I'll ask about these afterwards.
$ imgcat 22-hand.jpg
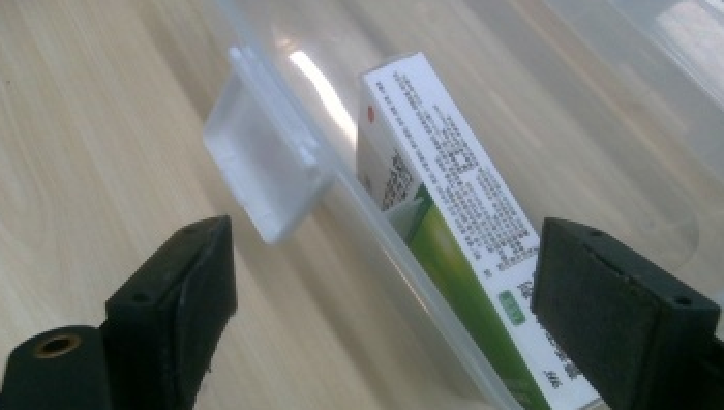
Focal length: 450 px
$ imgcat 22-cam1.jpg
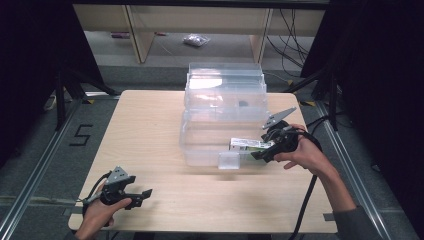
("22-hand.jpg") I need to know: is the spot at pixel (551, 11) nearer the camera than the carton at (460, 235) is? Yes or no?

No.

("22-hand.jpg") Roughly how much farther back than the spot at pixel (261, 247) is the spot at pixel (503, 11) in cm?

6.4cm.

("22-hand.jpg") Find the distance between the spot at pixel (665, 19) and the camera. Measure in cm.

32.0cm.

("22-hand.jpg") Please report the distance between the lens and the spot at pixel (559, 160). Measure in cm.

28.0cm.

